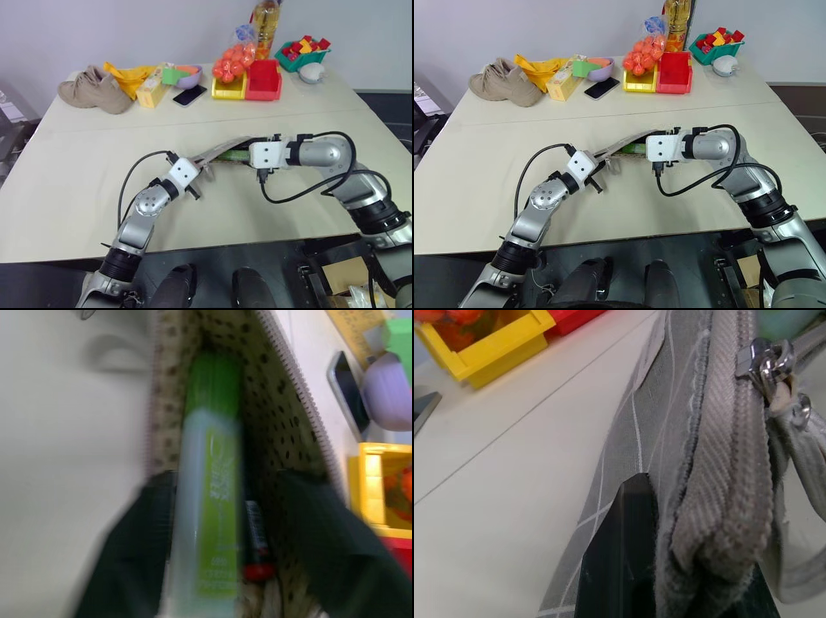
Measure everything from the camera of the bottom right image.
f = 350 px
Judging by depth only, is the spot at pixel (658, 361) nearer to the viewer than the spot at pixel (725, 408)? Yes or no?
no
Which of the two, the grid pouch at (710, 421) or the spot at pixel (497, 312), is further from the camera? Answer in a sentence.
My answer is the spot at pixel (497, 312).
Tell me the distance between the spot at pixel (497, 312) and the grid pouch at (710, 421). Tell me briefly.
16.2 in
Compute the depth difference, the spot at pixel (496, 369) minus the spot at pixel (583, 371). Answer in a sentence.
The spot at pixel (496, 369) is farther by 2.5 in.
Estimate the true distance between the spot at pixel (483, 354) and the spot at pixel (658, 361). Answer in a sentence.
I'd say 11.6 in.
